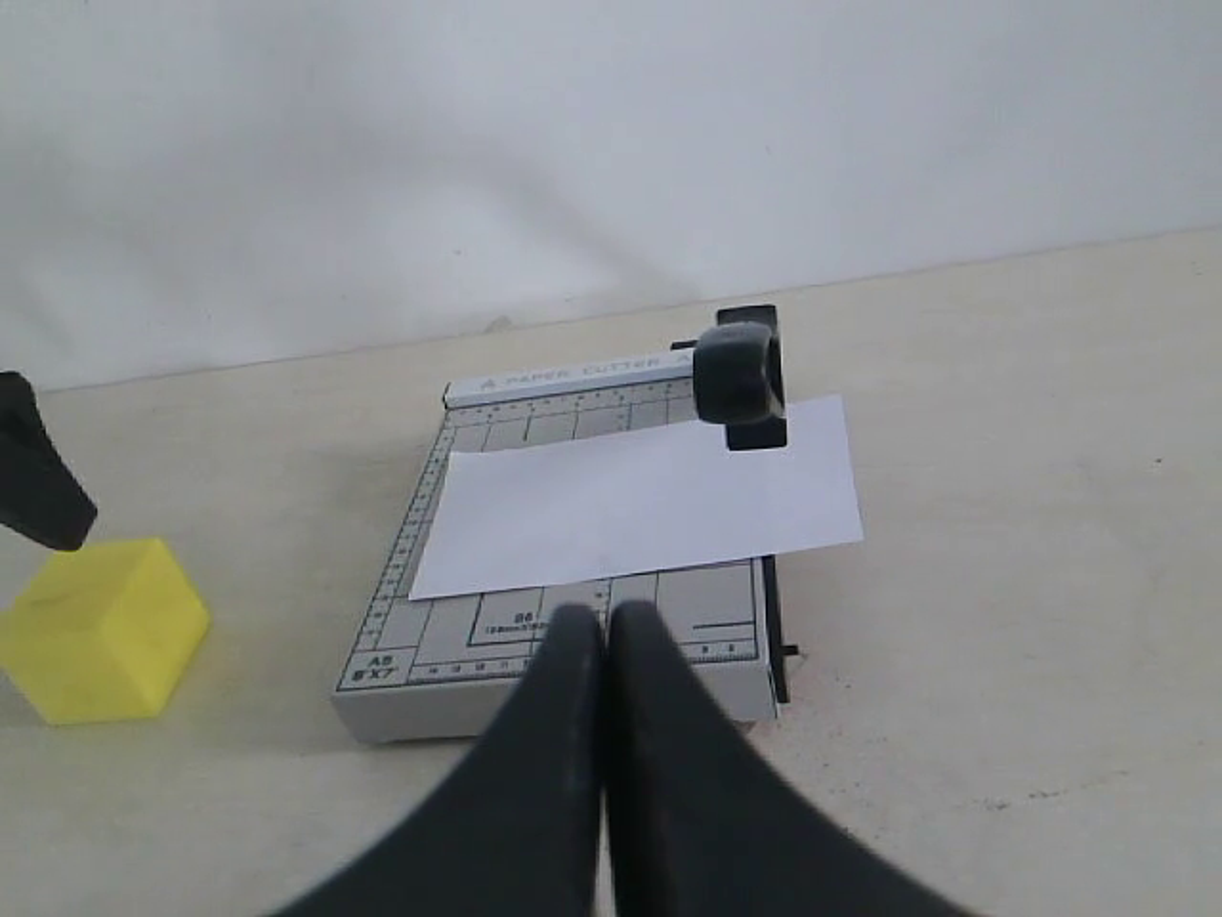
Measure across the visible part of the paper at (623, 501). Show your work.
Real size: about 20.4 cm
Endpoints: (430, 531), (849, 468)
Size in pixels = sqrt((849 - 430)^2 + (531 - 468)^2) = 424 px
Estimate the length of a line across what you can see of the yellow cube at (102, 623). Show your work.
Real size: about 8.4 cm
Endpoints: (96, 545), (110, 719)
Size in pixels = sqrt((110 - 96)^2 + (719 - 545)^2) = 175 px
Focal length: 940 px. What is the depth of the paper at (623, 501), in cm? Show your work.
Depth = focal length * real size / size in pixels = 940 * 20.4 / 424 = 45.2 cm
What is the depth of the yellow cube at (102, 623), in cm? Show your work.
Depth = focal length * real size / size in pixels = 940 * 8.4 / 175 = 45.1 cm
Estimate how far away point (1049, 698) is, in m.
0.358
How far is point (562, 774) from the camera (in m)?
0.078
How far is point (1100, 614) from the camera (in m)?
0.384
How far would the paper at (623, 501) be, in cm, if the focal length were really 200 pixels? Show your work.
Depth = focal length * real size / size in pixels = 200 * 20.4 / 424 = 9.6 cm
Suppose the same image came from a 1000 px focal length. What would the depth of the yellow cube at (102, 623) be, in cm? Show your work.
Depth = focal length * real size / size in pixels = 1000 * 8.4 / 175 = 48.0 cm
